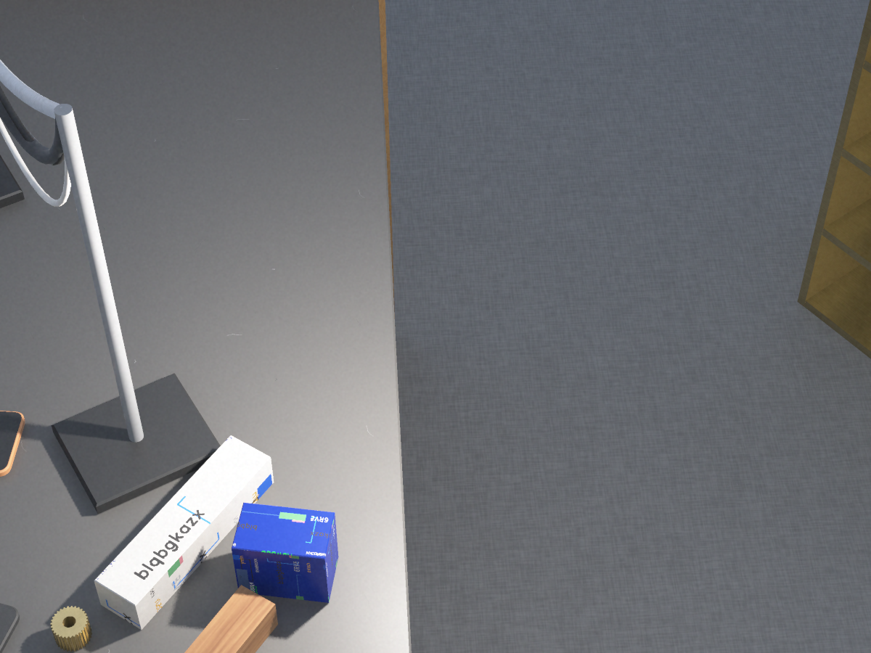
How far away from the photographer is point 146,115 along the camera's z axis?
184.4 cm

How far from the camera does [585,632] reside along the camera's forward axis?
7.552 ft

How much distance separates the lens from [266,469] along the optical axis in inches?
58.08

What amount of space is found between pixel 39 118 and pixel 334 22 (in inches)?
14.50

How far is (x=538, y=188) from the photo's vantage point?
114.44 inches

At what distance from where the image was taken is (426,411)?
8.424 feet

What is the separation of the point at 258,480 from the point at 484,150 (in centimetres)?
159.0

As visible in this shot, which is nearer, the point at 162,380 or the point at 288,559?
the point at 288,559

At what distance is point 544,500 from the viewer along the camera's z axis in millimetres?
2453

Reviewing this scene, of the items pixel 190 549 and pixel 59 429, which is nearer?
pixel 190 549

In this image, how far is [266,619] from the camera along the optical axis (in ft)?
4.514

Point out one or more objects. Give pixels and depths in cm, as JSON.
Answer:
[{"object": "gear", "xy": [71, 628], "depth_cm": 137.3}]

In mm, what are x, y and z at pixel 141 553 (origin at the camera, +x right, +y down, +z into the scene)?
(-252, 195, 1404)

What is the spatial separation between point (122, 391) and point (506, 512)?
1.075 metres

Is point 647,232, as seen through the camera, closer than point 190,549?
No

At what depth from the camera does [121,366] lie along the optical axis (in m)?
1.435

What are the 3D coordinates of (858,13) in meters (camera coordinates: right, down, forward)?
(0.838, -0.621, 3.240)

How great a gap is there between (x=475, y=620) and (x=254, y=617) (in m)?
0.983
